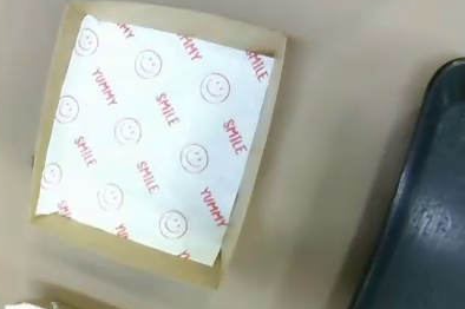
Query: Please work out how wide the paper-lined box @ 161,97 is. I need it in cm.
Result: 13.3 centimeters
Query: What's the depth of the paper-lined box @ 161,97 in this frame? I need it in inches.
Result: 9.8 inches
